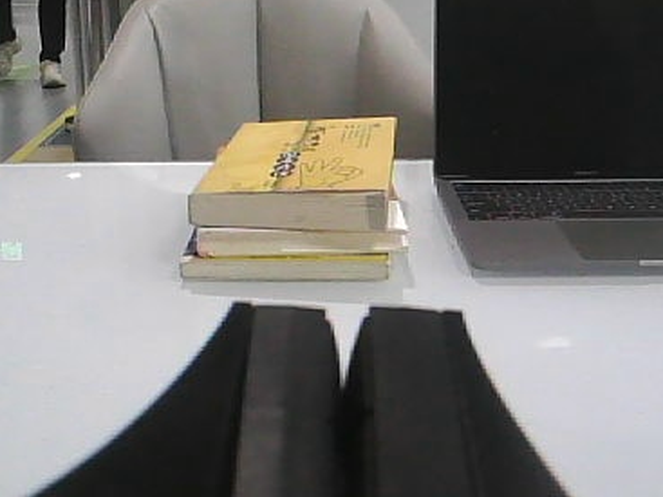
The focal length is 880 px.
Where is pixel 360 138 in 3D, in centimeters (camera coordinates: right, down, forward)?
(2.5, -9.5, 76.2)

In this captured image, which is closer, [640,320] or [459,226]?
[640,320]

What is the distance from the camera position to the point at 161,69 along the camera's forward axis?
3.703 ft

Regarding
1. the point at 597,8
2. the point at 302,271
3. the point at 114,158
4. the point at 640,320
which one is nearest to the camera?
the point at 640,320

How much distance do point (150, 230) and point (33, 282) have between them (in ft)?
0.40

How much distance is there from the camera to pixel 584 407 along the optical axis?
500 mm

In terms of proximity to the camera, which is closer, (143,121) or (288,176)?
(288,176)

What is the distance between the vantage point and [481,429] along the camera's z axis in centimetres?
9.1

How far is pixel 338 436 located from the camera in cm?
9.3

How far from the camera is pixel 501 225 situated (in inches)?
28.69

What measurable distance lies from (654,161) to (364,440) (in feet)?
2.71

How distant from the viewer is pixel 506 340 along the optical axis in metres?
0.57

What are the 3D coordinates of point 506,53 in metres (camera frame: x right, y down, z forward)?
(0.165, -0.183, 0.817)

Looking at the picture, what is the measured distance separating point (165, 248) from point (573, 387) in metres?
0.34

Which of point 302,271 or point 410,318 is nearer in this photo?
point 410,318

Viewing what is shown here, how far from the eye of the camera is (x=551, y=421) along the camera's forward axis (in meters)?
0.49

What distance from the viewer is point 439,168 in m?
0.84

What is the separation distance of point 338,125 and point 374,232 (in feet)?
0.63

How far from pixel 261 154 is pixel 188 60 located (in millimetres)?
462

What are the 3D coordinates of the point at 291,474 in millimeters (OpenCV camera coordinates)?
(-4, 21, 85)

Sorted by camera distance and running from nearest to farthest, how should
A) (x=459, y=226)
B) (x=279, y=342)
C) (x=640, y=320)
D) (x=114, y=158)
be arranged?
1. (x=279, y=342)
2. (x=640, y=320)
3. (x=459, y=226)
4. (x=114, y=158)

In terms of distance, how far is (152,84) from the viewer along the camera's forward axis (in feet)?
3.66

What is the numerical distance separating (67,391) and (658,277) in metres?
0.42
